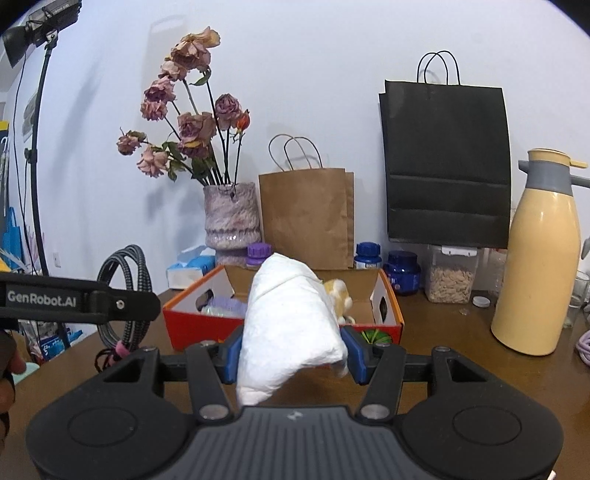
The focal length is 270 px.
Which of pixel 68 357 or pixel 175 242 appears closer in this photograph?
pixel 68 357

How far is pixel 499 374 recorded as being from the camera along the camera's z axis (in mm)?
275

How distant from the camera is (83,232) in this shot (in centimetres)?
94.9

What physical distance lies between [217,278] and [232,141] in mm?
361

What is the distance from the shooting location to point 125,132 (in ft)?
2.429

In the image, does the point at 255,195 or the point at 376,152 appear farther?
the point at 255,195

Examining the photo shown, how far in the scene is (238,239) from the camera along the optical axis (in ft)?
1.943

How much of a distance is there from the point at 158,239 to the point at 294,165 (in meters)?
0.510

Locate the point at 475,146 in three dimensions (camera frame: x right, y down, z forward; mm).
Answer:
(335, -224, 393)

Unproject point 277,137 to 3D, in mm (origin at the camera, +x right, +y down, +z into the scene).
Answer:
(-46, -313, 612)

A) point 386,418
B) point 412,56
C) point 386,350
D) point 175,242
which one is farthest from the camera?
point 175,242

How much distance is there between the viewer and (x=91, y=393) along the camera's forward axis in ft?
0.166

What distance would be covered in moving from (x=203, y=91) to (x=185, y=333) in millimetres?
650

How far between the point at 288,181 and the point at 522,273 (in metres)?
0.481

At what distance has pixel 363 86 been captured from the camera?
51.7 centimetres

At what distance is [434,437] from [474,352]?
387 millimetres

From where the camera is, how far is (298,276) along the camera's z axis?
13.5 centimetres

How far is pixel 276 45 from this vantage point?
53.3cm

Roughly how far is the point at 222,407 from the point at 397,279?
1.758 feet

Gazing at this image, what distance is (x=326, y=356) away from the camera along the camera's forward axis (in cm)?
10.0

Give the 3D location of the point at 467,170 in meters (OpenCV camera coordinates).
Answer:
(0.318, -0.178, 0.414)

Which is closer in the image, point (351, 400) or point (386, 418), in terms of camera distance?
point (386, 418)

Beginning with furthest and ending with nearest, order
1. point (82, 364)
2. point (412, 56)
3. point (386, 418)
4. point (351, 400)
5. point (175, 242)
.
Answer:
point (175, 242)
point (412, 56)
point (82, 364)
point (351, 400)
point (386, 418)
